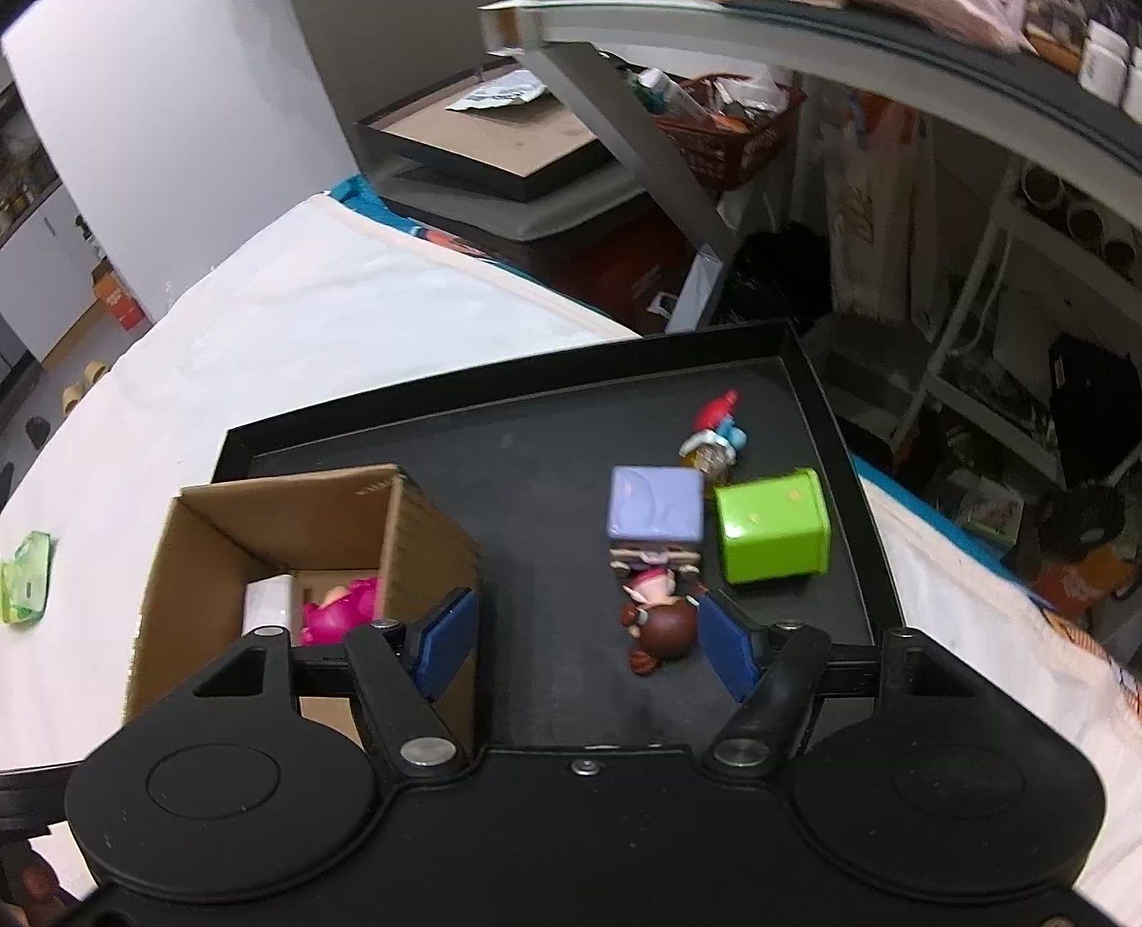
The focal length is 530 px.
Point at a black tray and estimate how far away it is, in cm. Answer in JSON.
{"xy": [513, 446], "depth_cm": 31.6}
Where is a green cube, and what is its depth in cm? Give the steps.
Pixel: (775, 523)
Opposite edges: (767, 478), (780, 577)
Span in the image = sqrt((780 - 767)**2 + (577 - 478)**2) = 100 px
Physical span ~ 4.5 cm
Distance = focal length * physical span / span in the image = 530 * 4.5 / 100 = 23.9 cm
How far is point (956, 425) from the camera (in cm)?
63.8
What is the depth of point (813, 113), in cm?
48.7
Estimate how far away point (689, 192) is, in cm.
48.4
